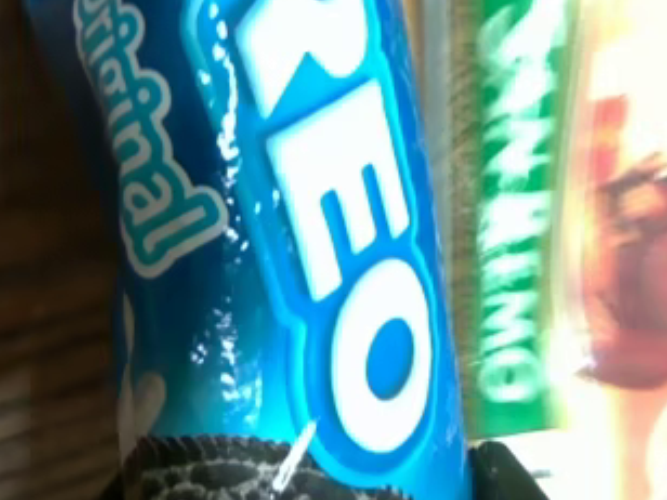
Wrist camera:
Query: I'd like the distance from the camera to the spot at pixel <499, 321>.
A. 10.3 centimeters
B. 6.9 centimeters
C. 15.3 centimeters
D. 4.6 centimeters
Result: A.
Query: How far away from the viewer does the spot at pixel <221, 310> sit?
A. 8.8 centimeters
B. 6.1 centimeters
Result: B.
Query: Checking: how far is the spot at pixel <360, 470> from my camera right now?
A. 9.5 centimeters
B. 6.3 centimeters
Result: B.
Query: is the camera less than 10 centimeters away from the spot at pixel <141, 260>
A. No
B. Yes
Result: B.
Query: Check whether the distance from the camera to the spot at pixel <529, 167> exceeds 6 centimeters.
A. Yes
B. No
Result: A.
